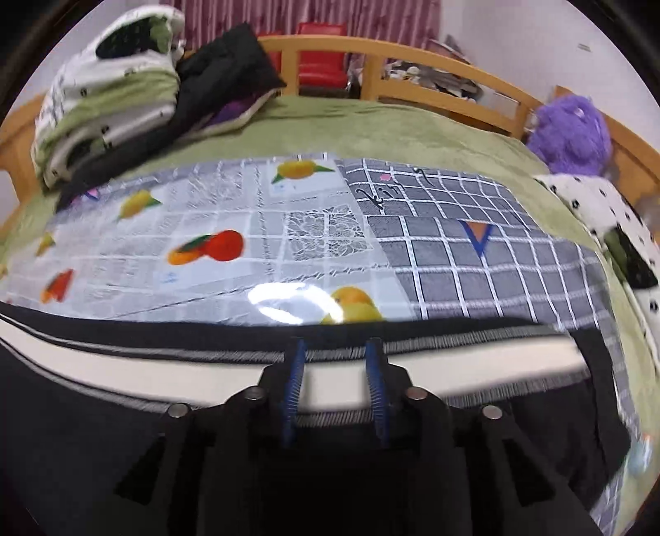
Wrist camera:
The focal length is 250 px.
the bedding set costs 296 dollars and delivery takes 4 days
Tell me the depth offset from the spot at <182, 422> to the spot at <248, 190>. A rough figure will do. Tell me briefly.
234 millimetres behind.
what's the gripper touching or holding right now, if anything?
it seems to be at the black fabric with the white stripe, but it's hard to tell if it's gripping it.
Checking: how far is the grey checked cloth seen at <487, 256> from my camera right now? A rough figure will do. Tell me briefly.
It's 245 millimetres away.
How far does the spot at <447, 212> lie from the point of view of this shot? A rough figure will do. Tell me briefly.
Somewhere near 308 millimetres.
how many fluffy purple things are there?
just one
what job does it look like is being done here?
handling or folding fabric on a bed
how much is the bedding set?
the bedding set costs 296 dollars.
